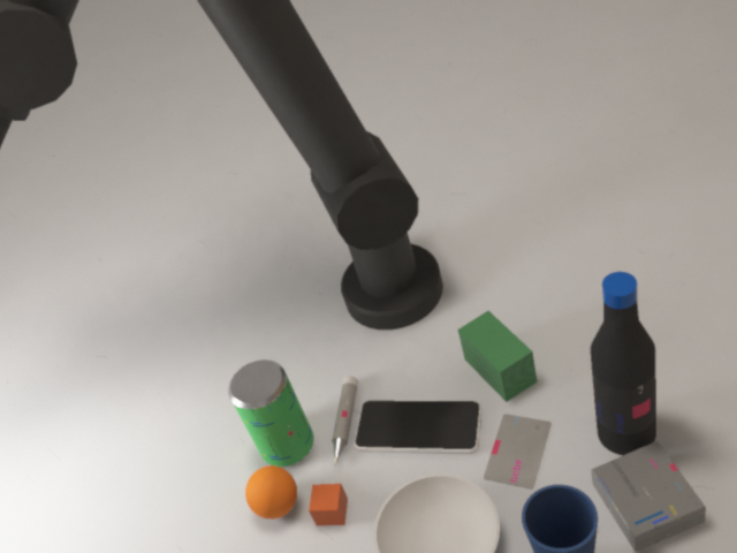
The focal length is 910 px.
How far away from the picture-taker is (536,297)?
1139mm

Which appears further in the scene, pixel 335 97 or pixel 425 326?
pixel 425 326

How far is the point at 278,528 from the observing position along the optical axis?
99.1 cm

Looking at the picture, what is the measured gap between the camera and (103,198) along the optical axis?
1.495 m

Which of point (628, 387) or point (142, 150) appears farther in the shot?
point (142, 150)

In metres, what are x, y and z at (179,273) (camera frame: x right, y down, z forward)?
(-0.276, -0.004, 1.321)

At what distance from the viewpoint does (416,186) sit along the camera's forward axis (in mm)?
1338

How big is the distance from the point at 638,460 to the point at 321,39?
1.048m

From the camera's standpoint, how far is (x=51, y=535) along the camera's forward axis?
3.446 ft

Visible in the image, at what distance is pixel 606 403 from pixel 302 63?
0.450 metres

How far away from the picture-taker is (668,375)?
1.019 metres

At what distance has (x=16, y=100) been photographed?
2.754 feet

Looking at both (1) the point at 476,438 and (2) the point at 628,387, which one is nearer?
(2) the point at 628,387

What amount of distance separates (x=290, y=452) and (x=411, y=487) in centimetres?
14.7

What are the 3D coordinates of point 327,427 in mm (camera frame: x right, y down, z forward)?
(-48, 177, 1070)

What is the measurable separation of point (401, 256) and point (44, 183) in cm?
76.7

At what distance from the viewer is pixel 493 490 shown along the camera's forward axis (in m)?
0.967
